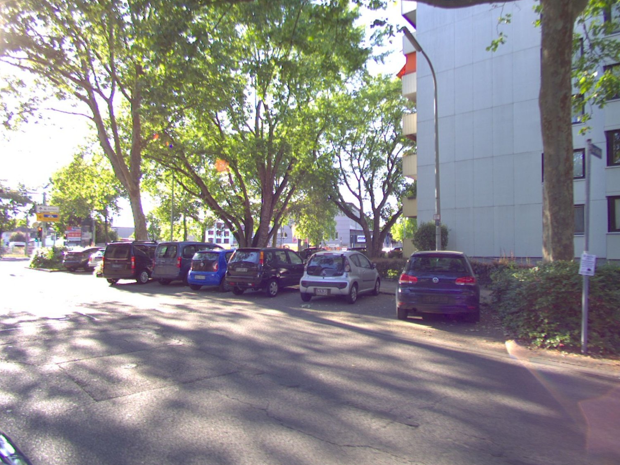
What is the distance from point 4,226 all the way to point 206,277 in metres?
61.6

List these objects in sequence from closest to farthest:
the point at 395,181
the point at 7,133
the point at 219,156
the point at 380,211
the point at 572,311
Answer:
1. the point at 572,311
2. the point at 7,133
3. the point at 219,156
4. the point at 380,211
5. the point at 395,181

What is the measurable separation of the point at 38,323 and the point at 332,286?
666 cm

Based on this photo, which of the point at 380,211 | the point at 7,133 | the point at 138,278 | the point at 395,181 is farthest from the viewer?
the point at 395,181

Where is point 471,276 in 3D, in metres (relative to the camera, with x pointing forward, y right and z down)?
(8.14, 3.25, 0.86)

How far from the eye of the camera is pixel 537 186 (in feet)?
69.9

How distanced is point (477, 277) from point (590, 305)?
2143mm

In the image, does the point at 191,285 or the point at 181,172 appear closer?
the point at 191,285

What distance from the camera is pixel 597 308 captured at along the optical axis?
6.42 metres

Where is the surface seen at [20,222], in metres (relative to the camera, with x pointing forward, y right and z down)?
(66.87, -45.93, -1.54)

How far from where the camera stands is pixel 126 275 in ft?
56.5

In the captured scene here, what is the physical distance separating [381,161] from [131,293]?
32.8 m

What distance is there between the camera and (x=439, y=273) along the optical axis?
8.16 m

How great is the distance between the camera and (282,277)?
1325 cm

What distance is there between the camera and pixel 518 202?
21.9 meters

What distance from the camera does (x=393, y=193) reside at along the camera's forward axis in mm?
48856

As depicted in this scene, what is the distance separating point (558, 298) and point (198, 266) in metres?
11.3

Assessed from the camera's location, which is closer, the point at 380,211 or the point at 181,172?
the point at 181,172

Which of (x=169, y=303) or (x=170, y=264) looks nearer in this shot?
(x=169, y=303)

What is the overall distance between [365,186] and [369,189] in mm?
2795

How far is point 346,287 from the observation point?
36.3 feet

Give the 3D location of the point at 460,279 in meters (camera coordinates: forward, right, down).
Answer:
(8.00, 2.99, 0.91)

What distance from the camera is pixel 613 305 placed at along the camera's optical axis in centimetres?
618
